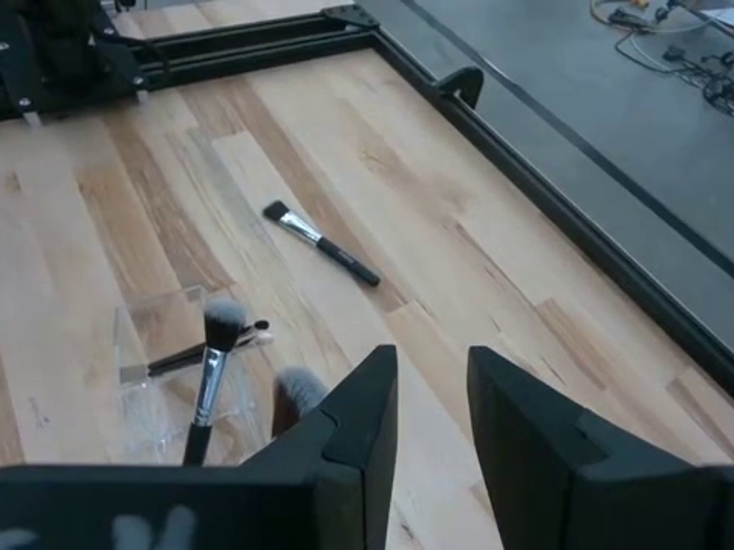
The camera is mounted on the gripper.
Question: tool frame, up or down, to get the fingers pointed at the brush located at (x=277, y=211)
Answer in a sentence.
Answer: Move the gripper down.

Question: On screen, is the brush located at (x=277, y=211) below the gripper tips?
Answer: No.

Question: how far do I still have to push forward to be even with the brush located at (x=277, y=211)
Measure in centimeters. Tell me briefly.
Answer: Still 35.0 cm.

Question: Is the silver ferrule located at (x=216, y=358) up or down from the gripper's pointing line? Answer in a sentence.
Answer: You'd move down.

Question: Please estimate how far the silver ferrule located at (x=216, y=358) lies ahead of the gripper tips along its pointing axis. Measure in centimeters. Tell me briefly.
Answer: Close to 13.2 cm.

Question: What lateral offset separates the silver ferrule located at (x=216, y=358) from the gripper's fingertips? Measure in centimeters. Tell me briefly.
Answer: Roughly 9.9 cm to the left.

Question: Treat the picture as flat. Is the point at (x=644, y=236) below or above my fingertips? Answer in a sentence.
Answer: The point at (x=644, y=236) appears above the fingertips in the picture.

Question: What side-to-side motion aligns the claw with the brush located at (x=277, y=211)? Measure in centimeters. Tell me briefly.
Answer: From here, 11.0 cm to the left.

